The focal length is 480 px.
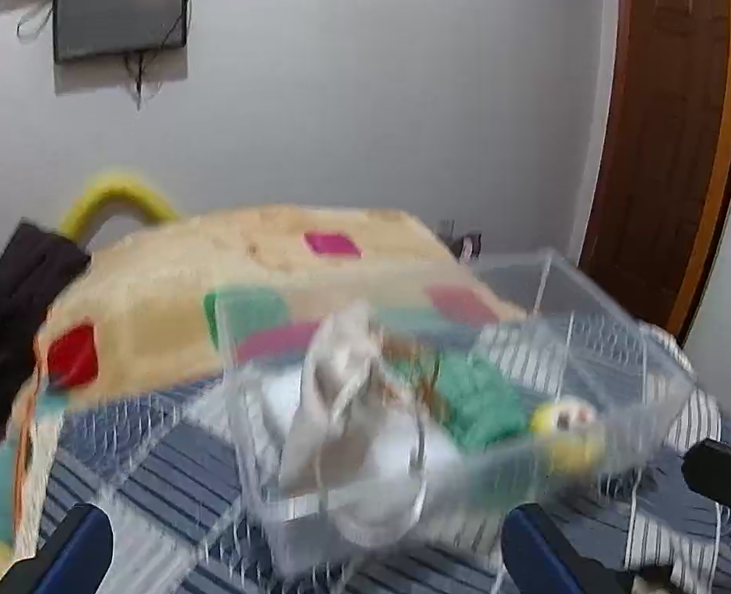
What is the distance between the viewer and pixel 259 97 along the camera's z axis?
1.46 meters

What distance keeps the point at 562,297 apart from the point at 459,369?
0.367 ft

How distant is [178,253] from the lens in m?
0.69

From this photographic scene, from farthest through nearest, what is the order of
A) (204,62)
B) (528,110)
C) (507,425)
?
(528,110), (204,62), (507,425)

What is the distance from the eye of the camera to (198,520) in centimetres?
23.0

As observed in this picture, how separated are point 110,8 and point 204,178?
66.4 cm

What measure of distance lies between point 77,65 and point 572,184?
7.211 feet

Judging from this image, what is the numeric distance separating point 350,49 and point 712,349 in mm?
1495

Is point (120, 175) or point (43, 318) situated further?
point (120, 175)

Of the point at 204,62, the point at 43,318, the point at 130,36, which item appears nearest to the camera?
the point at 43,318

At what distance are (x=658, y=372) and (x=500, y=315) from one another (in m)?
0.14

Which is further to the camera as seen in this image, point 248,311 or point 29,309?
point 29,309

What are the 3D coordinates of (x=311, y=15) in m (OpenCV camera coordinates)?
(-0.149, -0.952, 1.404)

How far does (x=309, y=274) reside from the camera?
0.73 metres

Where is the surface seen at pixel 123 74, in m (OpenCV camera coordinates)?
(-0.706, -0.718, 1.226)

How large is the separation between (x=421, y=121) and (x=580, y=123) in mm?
937

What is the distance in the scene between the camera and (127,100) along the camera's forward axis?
1267mm

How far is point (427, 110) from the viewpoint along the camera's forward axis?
5.749 ft

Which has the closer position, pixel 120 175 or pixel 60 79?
pixel 60 79

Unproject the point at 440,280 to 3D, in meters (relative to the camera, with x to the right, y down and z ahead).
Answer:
(0.053, -0.012, 0.340)

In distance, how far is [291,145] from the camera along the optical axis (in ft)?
5.20

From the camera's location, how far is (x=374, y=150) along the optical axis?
1731 mm

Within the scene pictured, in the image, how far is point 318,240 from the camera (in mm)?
863
